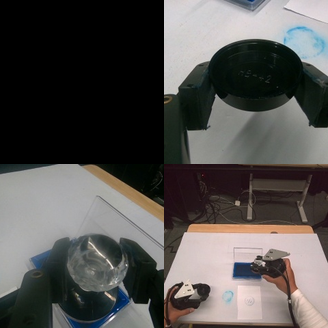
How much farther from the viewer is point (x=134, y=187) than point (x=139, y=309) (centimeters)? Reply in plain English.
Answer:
Measured from the camera, point (x=134, y=187) sits behind point (x=139, y=309) by 122.5 centimetres.
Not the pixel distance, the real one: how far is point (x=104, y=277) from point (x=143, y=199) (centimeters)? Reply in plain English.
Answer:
As the crow flies, point (x=104, y=277) to point (x=143, y=199) is 43.7 centimetres.
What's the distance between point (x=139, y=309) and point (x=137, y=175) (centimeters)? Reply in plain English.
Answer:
The straight-line distance between point (x=139, y=309) and point (x=137, y=175) is 141.3 centimetres.
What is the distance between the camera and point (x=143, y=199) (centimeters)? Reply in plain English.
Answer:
Point (x=143, y=199) is at a depth of 44.9 centimetres.
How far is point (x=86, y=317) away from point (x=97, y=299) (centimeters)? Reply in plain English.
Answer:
The real-world distance between point (x=86, y=317) and point (x=97, y=299) is approximately 1.4 centimetres.
